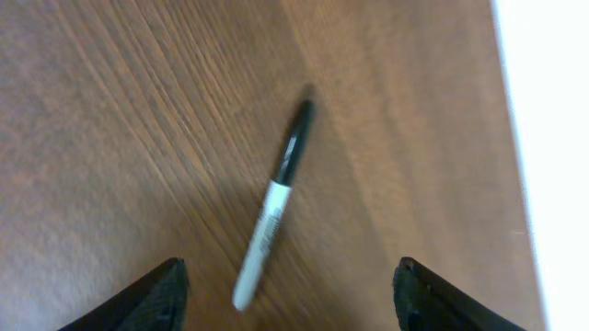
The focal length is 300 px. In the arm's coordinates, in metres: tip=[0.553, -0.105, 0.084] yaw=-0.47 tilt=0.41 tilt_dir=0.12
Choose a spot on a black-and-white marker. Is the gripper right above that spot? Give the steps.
Black-and-white marker: at (275, 199)
Going straight down, the gripper lands at: (241, 186)
Offset right in the image: about 0.020 m
Offset up in the image: about -0.009 m
Image right, in the arm's axes = (cos(yaw), sin(yaw)) = (cos(-0.47), sin(-0.47)) = (0.892, -0.453)
Image up, in the arm's axes = (-sin(yaw), cos(yaw)) = (0.453, 0.892)
Move = offset right * image right + offset up * image up = 0.020 * (0.892, -0.453) + (-0.009) * (0.453, 0.892) = (0.014, -0.017) m
New position = tip + move = (0.553, -0.105) + (0.014, -0.017) = (0.567, -0.122) m
Length of the move = sqrt(0.014^2 + (-0.017)^2) = 0.022 m
Lined up (within 0.02 m)? 0.022 >= 0.02, so no
